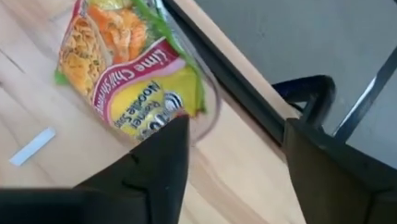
[request] Along the line the hand is pointing, how far ahead of the fingertips does the yellow-and-red noodle packet @ 119,68 lie? No need to be exact. Reply in plain English.
[reply] About 0.10m along the axis.
[request] What side-to-side motion aligns the claw with the yellow-and-red noodle packet @ 119,68? No need to be exact. Reply in plain English.
[reply] That's 0.07m left.
